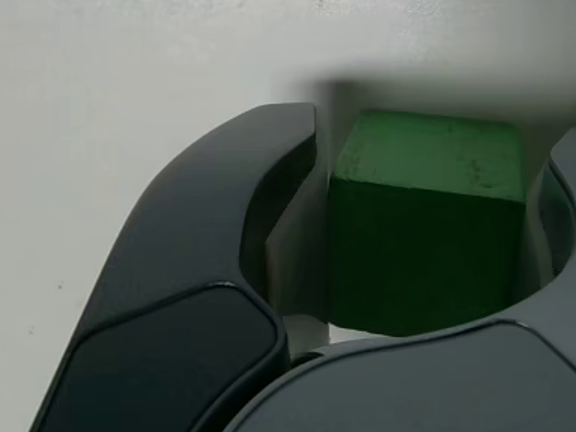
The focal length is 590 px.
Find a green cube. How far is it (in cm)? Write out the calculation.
Location: (426, 194)
Endpoints: (328, 218), (519, 234)
Span in pixels = sqrt((519 - 328)^2 + (234 - 218)^2) = 192 px
True span ≈ 3.7 cm
Distance from the camera = focal length * true span / span in pixels = 590 * 3.7 / 192 = 11.4 cm
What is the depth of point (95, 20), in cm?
15.7
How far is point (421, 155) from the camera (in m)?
0.124
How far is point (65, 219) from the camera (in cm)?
19.6
